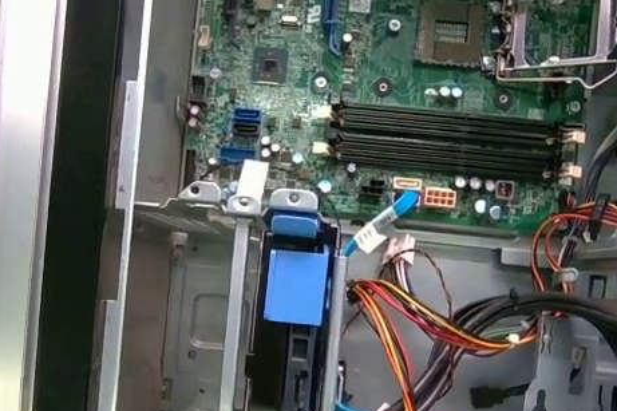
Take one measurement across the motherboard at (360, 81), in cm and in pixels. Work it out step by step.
Actual size ≈ 24.7 cm
Endpoints: (193, 69), (584, 98)
Size in pixels = sqrt((584 - 193)^2 + (98 - 69)^2) = 392 px
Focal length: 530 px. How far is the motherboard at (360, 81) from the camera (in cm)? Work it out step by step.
Depth = focal length * actual size / size in pixels = 530 * 24.7 / 392 = 33.4 cm
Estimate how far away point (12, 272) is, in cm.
35.8
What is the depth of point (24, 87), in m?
0.355
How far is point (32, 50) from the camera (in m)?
0.354
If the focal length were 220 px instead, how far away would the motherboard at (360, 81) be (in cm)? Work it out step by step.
Depth = focal length * actual size / size in pixels = 220 * 24.7 / 392 = 13.9 cm
